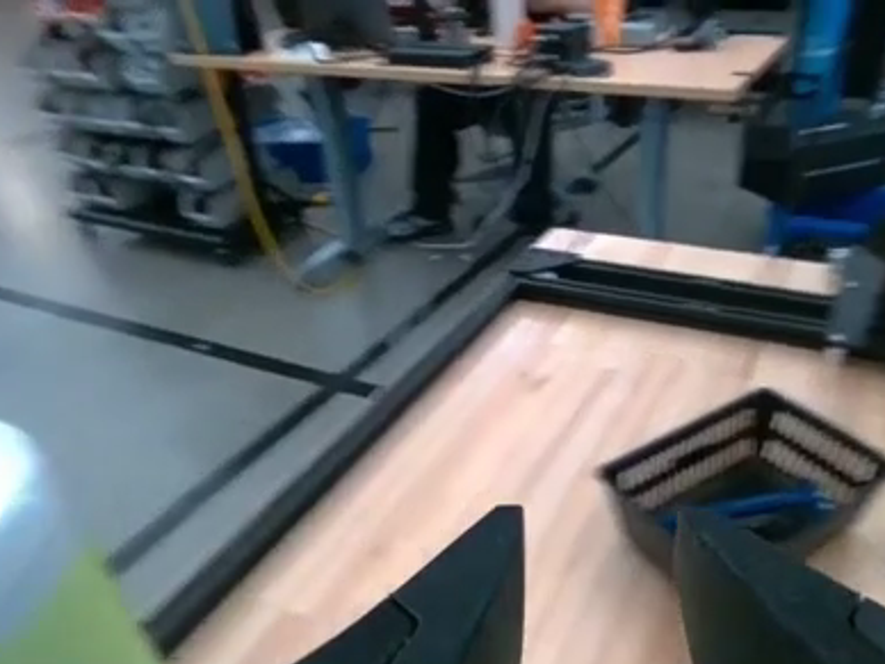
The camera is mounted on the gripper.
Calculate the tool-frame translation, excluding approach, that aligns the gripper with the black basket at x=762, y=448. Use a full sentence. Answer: In the gripper's frame, pointing the fingers straight at the black basket at x=762, y=448 calls for a shift of 14.9 centimetres right and 14.4 centimetres down.
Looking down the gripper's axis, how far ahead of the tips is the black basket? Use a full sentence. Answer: The black basket lies ahead of the gripper tips, along the gripper axis, by 39.2 centimetres.
